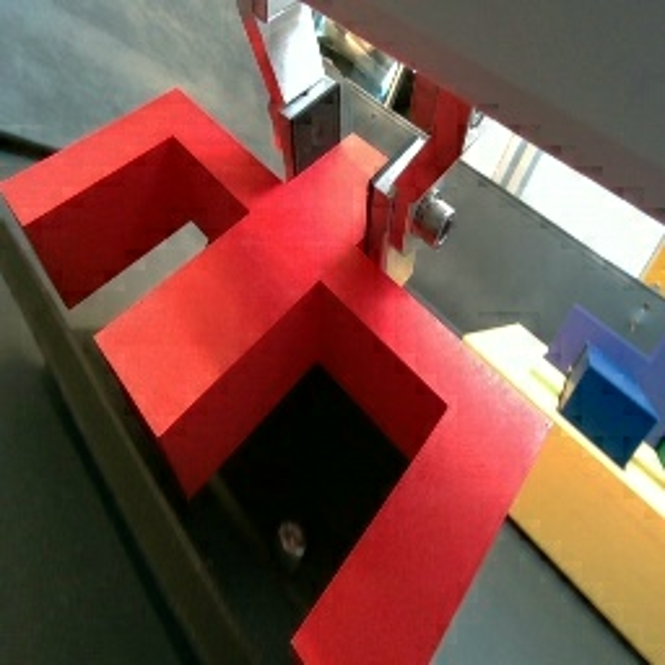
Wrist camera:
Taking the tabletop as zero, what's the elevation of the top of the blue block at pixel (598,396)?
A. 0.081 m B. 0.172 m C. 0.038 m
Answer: A
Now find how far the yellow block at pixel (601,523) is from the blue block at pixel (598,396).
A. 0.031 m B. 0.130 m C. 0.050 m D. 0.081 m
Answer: C
